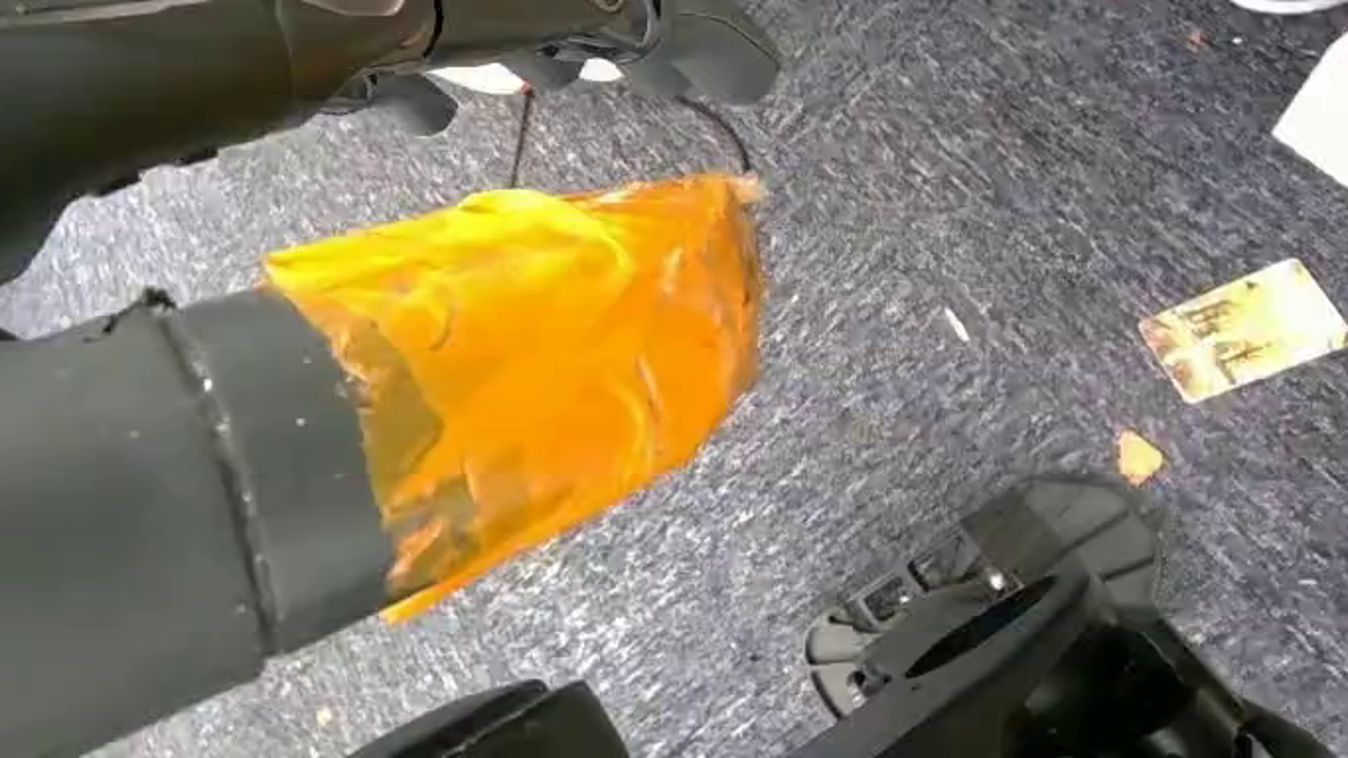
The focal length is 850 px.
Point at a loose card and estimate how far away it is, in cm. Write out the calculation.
Location: (1246, 330)
Opposite edges: (1226, 282), (1264, 377)
Apparent size = √((1264 - 1226)² + (377 - 282)²) = 102 px
Real size ≈ 5.4 cm
Depth = focal length × real size / apparent size = 850 × 5.4 / 102 = 45.0 cm
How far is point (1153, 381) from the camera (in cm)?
47.9
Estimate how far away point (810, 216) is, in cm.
60.1
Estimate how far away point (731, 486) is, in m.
0.617
